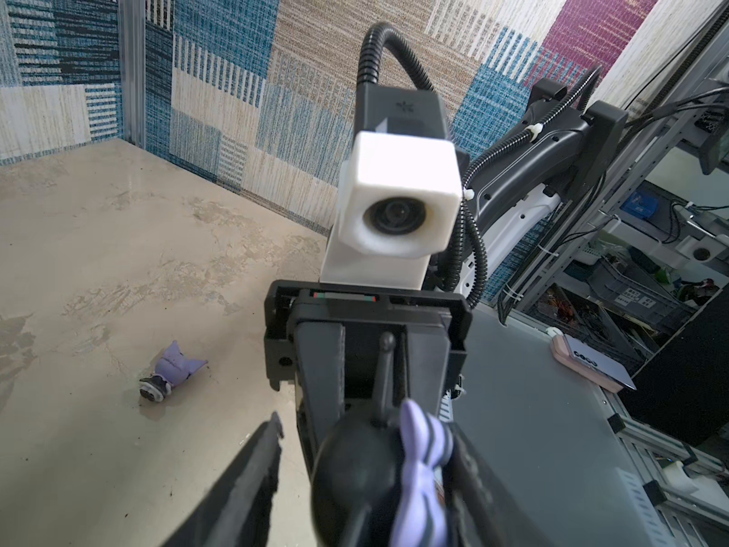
Comparing the point at x=480, y=428 and the point at x=28, y=481, the more distant object is the point at x=480, y=428.
The image puts the point at x=594, y=150 at a depth of 0.325 m.
In camera coordinates, the point at x=663, y=25 has a depth of 0.506 m.
Relative to the camera, the point at x=113, y=407 sits at a depth of 0.331 m.
